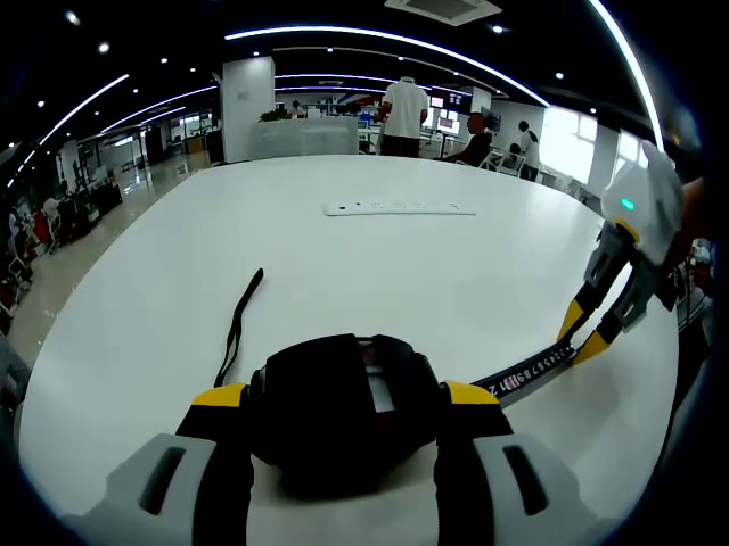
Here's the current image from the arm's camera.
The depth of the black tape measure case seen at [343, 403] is 6.6cm.
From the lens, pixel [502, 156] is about 330.0cm away.
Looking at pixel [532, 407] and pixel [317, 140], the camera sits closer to pixel [532, 407].
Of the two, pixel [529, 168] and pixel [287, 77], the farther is pixel [287, 77].
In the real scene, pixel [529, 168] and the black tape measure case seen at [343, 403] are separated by 513.2cm, point to point.
